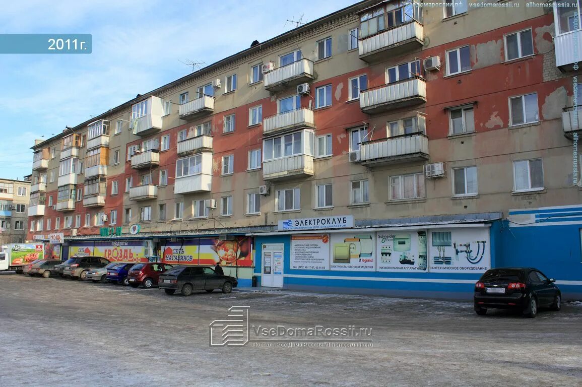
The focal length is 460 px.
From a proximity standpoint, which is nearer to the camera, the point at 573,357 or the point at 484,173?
the point at 573,357

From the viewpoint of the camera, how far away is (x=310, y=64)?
26.5 meters

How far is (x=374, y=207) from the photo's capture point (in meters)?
22.9

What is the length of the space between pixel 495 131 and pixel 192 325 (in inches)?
585

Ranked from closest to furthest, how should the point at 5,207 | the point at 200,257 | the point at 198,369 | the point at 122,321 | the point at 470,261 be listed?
the point at 198,369 → the point at 122,321 → the point at 470,261 → the point at 200,257 → the point at 5,207

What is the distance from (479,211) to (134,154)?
2951 cm

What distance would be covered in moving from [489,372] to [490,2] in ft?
60.5

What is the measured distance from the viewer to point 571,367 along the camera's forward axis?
716 cm

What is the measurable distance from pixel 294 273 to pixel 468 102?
41.7 ft

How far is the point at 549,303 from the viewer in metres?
14.6

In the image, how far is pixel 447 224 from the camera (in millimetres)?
19609

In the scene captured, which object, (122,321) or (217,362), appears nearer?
(217,362)

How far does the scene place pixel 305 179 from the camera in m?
26.1

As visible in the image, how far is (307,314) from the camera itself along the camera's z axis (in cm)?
1505

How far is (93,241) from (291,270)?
25961 mm

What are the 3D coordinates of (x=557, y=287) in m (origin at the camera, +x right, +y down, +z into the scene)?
(8.84, 3.13, 15.35)

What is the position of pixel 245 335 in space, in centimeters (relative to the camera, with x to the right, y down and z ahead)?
(-103, 323, 1052)

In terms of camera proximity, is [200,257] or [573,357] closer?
[573,357]

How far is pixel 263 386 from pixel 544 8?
19.5 metres

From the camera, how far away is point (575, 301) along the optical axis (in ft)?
55.2

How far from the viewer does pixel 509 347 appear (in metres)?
8.80

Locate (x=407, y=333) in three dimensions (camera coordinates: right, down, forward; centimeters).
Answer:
(272, 327, 1082)

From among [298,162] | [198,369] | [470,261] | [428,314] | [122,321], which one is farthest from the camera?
[298,162]
